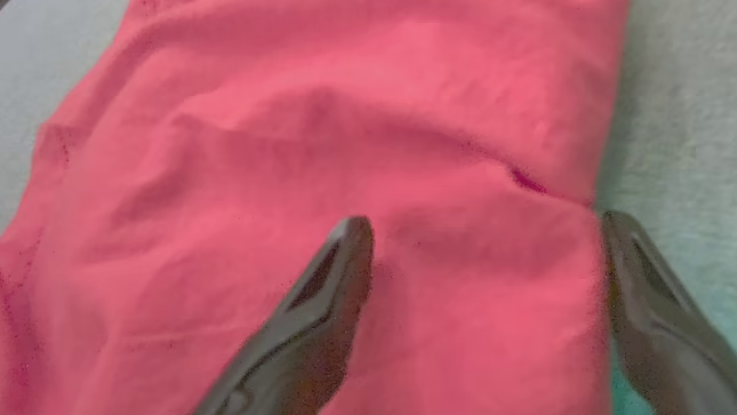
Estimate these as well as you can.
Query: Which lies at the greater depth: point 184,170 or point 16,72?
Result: point 16,72
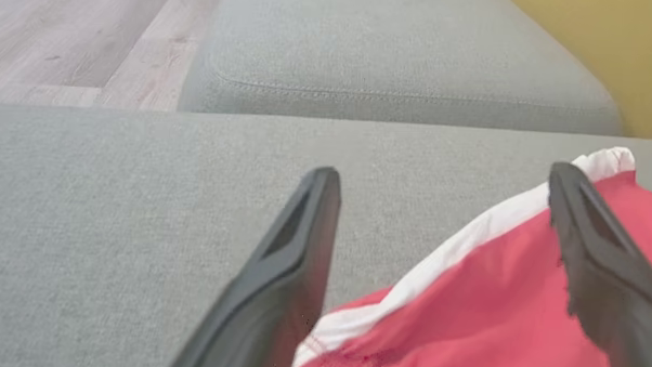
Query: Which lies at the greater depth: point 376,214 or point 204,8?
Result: point 204,8
